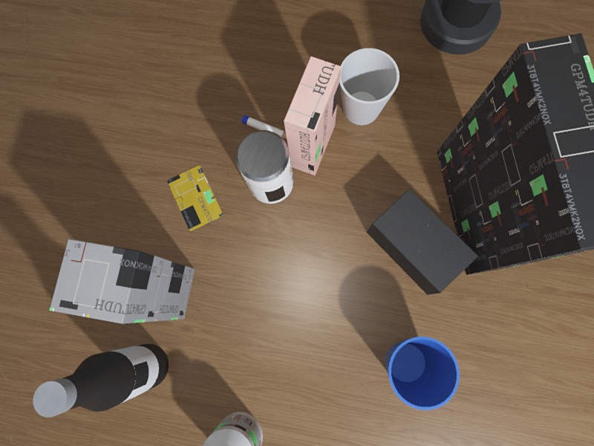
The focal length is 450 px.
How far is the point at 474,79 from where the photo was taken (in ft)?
2.225

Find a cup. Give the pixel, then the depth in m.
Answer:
[422,372], 0.598 m

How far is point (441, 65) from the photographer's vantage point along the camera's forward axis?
2.247ft

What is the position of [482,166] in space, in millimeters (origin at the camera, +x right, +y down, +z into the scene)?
(211, -65, 511)

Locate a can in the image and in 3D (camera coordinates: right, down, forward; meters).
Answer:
(265,166), at (-0.038, -0.068, 0.538)

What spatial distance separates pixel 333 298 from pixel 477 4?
445 mm

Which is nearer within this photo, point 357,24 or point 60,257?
point 60,257

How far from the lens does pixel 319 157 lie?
24.78 inches

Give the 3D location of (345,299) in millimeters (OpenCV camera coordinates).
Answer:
(68, 107, 624)

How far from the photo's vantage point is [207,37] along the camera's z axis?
709 mm

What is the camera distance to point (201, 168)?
2.195ft

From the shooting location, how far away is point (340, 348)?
0.613 meters

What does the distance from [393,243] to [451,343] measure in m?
0.166

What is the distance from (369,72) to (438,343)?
0.374m

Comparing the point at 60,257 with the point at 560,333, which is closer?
the point at 560,333

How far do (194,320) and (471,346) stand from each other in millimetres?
380

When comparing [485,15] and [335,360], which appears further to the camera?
[485,15]

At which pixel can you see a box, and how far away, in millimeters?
(526,159), 413 millimeters

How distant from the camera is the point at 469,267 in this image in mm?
606

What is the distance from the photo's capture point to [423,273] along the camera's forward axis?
1.836ft
